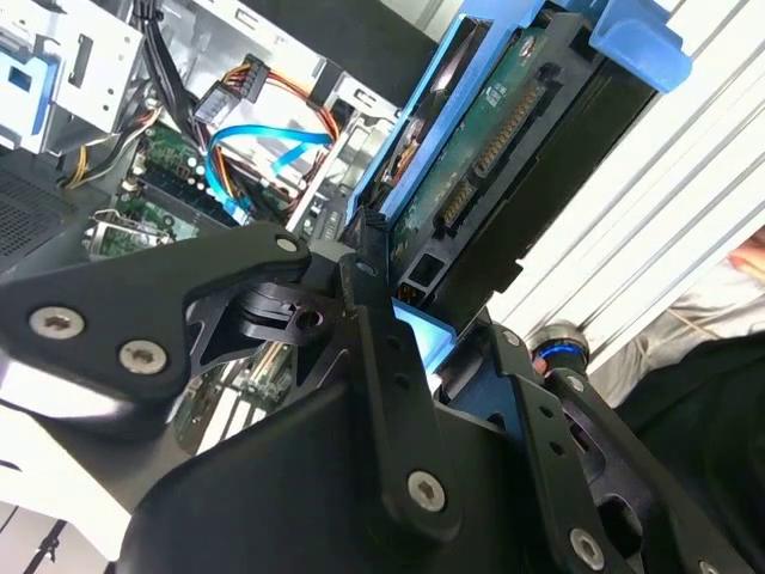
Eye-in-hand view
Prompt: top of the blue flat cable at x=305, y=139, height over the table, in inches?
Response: Its top is 7.2 inches up.

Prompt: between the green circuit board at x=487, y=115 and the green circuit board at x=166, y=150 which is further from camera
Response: The green circuit board at x=166, y=150 is more distant.

